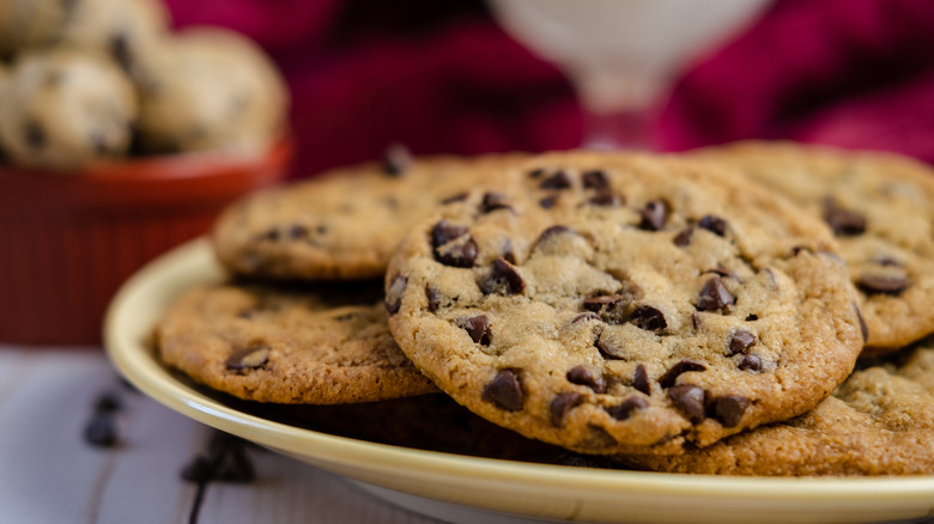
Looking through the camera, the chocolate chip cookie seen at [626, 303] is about 24 centimetres away.
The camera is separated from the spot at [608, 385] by 22 centimetres.
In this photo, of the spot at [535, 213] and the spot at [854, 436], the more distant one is the spot at [535, 213].
